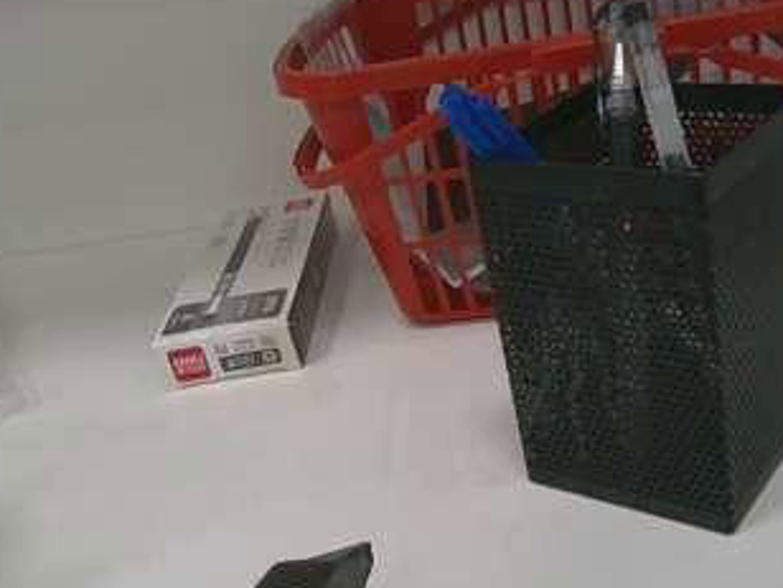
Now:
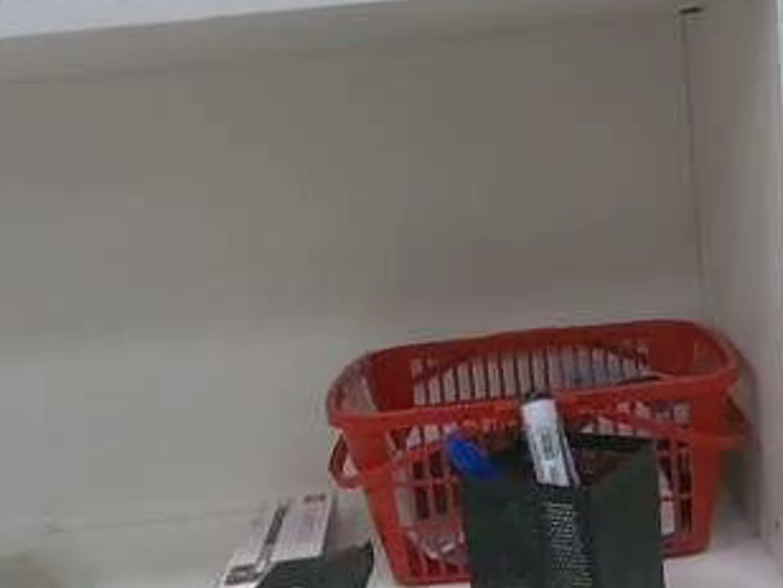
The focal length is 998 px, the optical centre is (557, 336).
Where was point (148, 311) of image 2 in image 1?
out of view
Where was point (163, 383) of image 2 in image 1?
[78, 53]
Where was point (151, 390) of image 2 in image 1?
[63, 65]
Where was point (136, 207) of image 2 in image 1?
out of view
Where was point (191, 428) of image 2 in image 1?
[128, 117]
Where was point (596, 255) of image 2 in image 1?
out of view
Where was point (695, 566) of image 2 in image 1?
out of view
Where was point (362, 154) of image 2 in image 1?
out of view
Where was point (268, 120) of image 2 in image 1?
out of view
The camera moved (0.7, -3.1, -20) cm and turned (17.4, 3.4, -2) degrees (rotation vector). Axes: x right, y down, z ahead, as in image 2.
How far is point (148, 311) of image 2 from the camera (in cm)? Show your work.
In image 1: out of view, so can't triangulate
Depth ≈ 71.4 cm
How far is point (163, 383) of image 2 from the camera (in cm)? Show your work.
In image 1: (78, 53)
Lens distortion: small
With the camera's turn undone = (78, 53) rotated by (-17.4, -3.4, 2) degrees = (29, 342)
Disparity in x = 29 - 163 = -134 px
Pixels from centre = 29 - 557 = -528 px
Depth = (focal length × move right - pixels from centre × move ahead) / disparity = (998 × 0.7 - (-528) × (-20)) / (-134) = (698.6 - 10560) / (-134) = -9861.4 / (-134) = 73.6 cm
